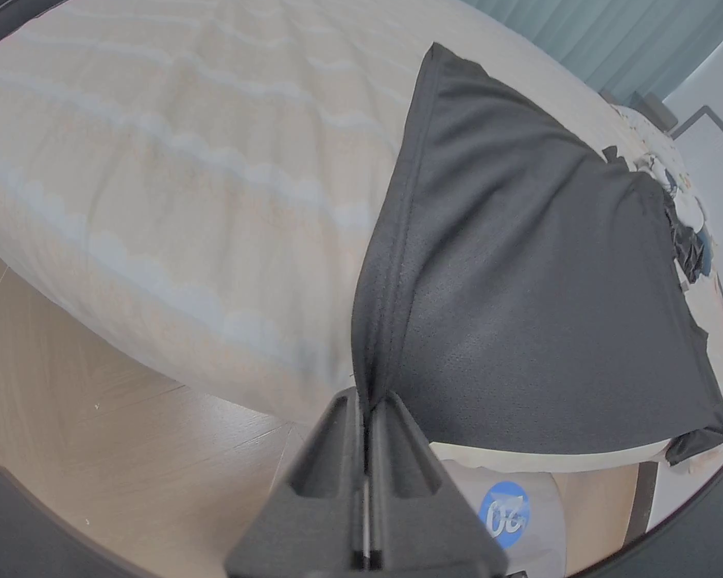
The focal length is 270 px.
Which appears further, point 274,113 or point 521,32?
point 521,32

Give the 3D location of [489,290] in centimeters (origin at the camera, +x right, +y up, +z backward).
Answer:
(6.9, -0.2, -13.7)

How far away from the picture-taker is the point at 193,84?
0.456 ft

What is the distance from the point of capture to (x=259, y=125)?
0.473ft

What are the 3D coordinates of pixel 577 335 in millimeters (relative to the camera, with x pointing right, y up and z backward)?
(143, -35, -149)

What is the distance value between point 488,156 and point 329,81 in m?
0.144

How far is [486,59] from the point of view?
0.343 metres

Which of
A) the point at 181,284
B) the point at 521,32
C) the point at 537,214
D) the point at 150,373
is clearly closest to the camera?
the point at 181,284

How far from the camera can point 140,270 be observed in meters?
0.105

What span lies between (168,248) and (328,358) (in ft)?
0.301

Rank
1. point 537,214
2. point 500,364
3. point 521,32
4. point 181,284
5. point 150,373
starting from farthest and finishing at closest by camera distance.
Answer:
point 521,32, point 150,373, point 537,214, point 500,364, point 181,284

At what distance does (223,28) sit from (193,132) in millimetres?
171

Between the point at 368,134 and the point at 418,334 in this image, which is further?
the point at 368,134

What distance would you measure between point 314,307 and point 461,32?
0.641m

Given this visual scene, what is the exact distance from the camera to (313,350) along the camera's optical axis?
0.395 ft

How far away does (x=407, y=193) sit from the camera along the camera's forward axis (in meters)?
0.132

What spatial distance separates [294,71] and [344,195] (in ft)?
0.436

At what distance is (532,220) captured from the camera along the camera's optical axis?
15.8 cm

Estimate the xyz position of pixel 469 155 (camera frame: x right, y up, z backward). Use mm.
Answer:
(73, 88, -157)

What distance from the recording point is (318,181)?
142mm

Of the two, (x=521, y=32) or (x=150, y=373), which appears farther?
(x=521, y=32)

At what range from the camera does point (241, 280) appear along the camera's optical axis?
0.116 metres

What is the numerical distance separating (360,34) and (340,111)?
0.188 metres
